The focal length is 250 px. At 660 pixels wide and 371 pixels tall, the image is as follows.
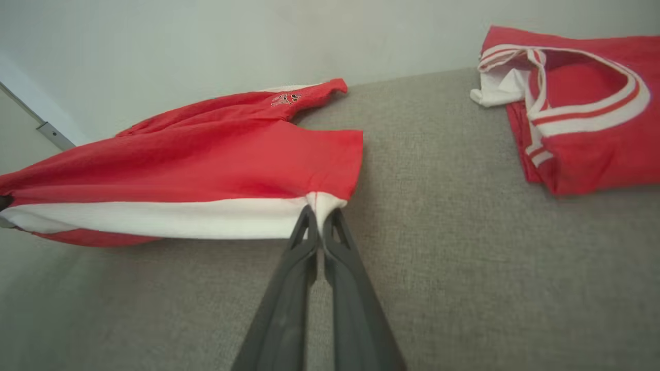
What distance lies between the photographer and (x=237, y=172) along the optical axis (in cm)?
17.4

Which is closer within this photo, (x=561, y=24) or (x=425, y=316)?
(x=425, y=316)

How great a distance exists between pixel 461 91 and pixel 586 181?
0.449 feet

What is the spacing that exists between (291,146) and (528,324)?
17.0cm

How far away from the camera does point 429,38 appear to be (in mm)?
379

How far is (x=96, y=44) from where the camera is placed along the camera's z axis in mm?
559

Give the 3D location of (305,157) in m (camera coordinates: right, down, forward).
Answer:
(-0.016, -0.018, 0.177)

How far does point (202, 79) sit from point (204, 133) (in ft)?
1.378

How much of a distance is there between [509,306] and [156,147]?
0.253 meters

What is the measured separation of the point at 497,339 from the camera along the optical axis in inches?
4.12

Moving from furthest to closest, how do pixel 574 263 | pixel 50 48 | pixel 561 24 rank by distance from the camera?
pixel 50 48, pixel 561 24, pixel 574 263

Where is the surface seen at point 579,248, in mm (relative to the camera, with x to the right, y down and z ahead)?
(119, 31, 116)

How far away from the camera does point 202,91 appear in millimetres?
573

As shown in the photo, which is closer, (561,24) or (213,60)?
(561,24)

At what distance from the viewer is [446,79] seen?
0.249 m

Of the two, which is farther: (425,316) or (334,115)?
(334,115)

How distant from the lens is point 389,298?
0.125 metres

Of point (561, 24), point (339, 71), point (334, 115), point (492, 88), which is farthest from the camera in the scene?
point (339, 71)

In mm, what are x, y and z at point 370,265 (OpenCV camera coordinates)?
(23, 45, 138)

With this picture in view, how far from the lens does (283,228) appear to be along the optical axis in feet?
0.444

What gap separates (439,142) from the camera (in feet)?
0.608

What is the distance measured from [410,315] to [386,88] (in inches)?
8.68

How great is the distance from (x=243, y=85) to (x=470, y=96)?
1.496ft
